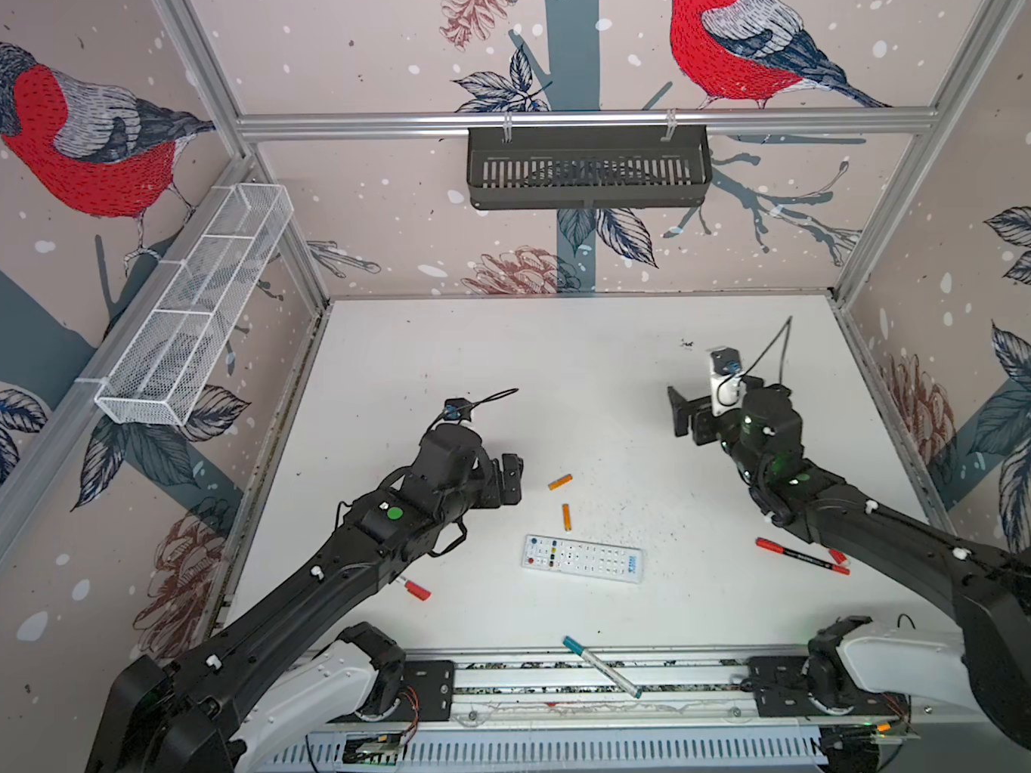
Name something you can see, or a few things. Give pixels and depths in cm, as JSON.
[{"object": "teal capped pen", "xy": [566, 641], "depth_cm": 78.7}]
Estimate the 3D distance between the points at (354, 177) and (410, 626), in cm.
81.4
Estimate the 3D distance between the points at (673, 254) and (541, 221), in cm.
30.5
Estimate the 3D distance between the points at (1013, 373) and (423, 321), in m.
1.049
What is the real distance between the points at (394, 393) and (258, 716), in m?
0.642
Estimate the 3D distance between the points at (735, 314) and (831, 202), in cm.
29.6
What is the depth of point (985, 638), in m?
0.425
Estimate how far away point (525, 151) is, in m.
0.979
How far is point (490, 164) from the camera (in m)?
0.982
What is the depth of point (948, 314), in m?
0.932
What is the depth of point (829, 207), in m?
1.109
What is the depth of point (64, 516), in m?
0.649
